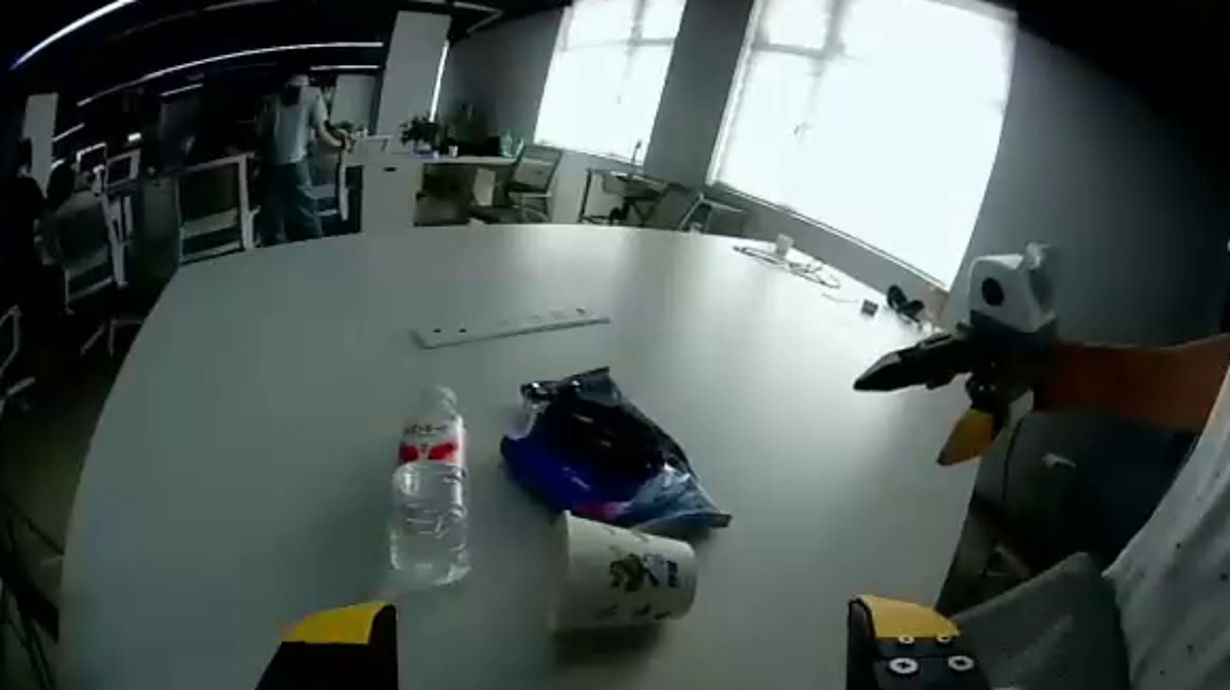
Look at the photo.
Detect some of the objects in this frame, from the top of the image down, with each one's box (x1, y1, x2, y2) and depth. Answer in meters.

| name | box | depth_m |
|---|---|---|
| green potted plant | [402, 114, 442, 150] | 2.811 |
| gray chair | [472, 146, 563, 222] | 2.849 |
| gray chair | [307, 152, 349, 222] | 2.192 |
| white desk | [347, 152, 514, 235] | 2.471 |
| gray chair | [644, 184, 703, 231] | 1.687 |
| gray chair | [690, 195, 749, 237] | 2.443 |
| white power strip | [413, 307, 610, 349] | 0.523 |
| blue plastic bag | [502, 368, 732, 535] | 0.347 |
| clear plastic water bottle | [390, 387, 470, 586] | 0.251 |
| white paper cup | [548, 514, 697, 631] | 0.235 |

